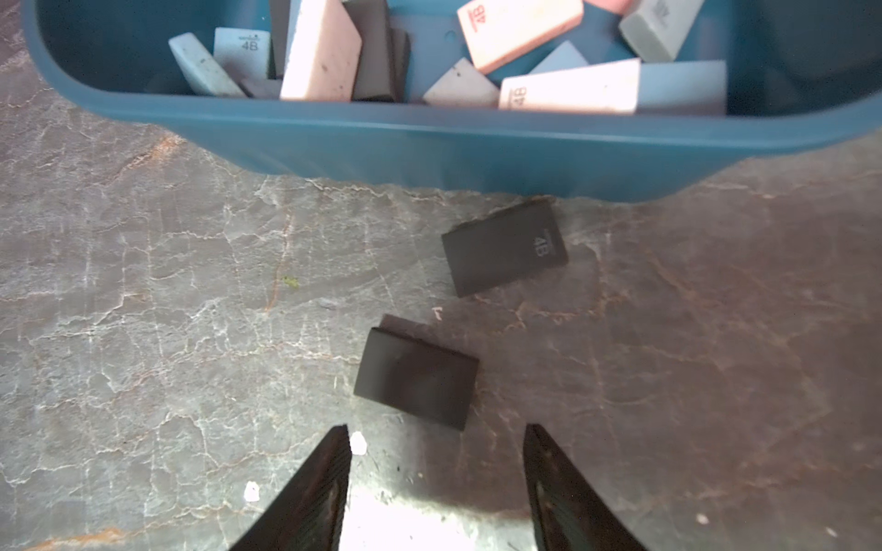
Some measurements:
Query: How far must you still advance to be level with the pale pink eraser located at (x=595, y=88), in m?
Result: Approx. 0.054 m
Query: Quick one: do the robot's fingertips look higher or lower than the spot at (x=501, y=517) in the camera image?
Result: Higher
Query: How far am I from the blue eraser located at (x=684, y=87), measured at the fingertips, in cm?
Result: Approx. 14.8 cm
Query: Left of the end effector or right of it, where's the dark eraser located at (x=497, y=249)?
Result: Right
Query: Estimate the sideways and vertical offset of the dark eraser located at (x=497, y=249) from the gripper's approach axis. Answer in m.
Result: 0.023 m to the right, 0.041 m up
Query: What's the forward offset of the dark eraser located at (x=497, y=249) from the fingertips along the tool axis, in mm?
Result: Approx. 48 mm
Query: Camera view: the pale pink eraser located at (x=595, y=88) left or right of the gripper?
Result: Right
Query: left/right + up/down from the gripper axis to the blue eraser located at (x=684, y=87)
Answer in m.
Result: 0.092 m to the right, 0.094 m up
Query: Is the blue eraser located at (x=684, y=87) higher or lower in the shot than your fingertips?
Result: Higher
